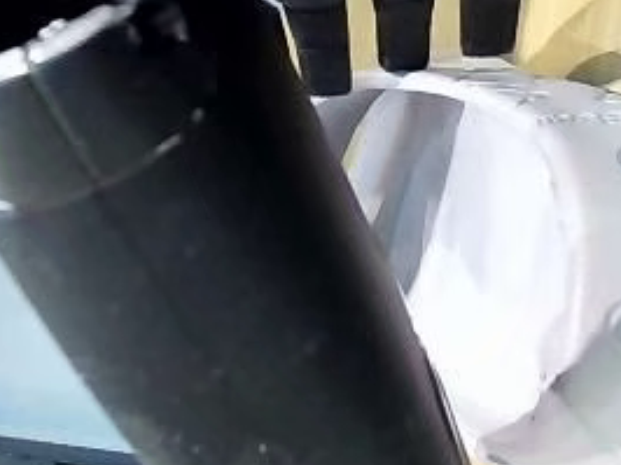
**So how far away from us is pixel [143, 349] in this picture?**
~6.8 centimeters

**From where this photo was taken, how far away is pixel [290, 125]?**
~6.3 centimeters

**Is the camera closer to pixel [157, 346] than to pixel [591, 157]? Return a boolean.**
True

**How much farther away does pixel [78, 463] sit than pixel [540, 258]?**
~25.5 centimeters

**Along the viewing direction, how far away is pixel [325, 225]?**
~6.6 centimeters

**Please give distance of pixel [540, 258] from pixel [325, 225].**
~8.8 centimeters

